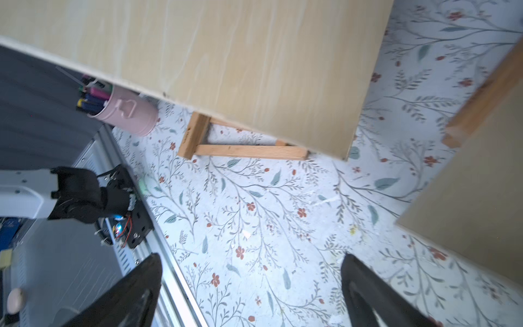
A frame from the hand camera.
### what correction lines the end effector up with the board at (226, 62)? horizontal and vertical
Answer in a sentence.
Move the gripper 1.9 centimetres to the left and 8.8 centimetres up.

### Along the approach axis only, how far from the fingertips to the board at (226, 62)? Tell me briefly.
Roughly 7.1 centimetres ahead of the tips.

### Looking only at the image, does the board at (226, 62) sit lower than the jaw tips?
No.

